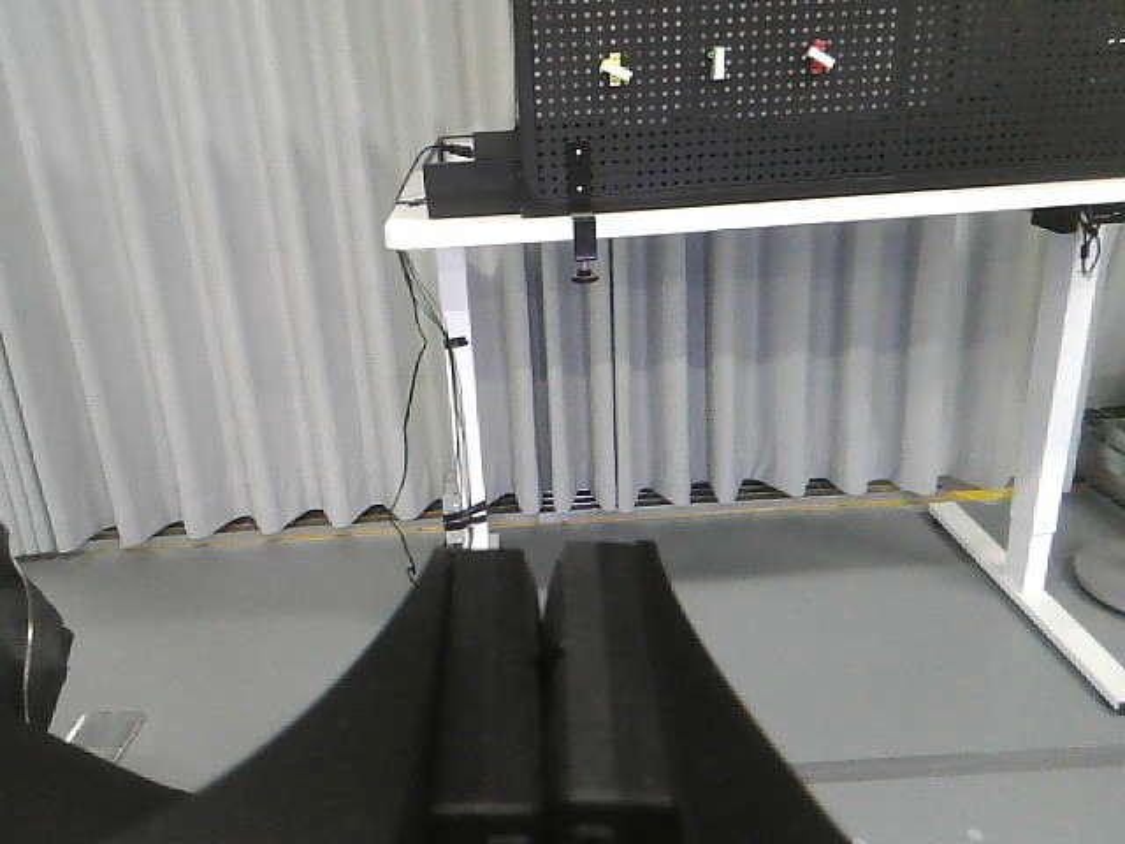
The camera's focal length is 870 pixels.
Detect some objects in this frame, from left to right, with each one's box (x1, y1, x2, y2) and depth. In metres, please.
- gray curtain: [0, 0, 1069, 552]; 1.911 m
- black pegboard: [515, 0, 1125, 213]; 1.089 m
- yellow clip: [599, 53, 633, 88]; 1.060 m
- red clip: [803, 39, 835, 76]; 1.065 m
- gray round base: [1074, 542, 1125, 614]; 1.730 m

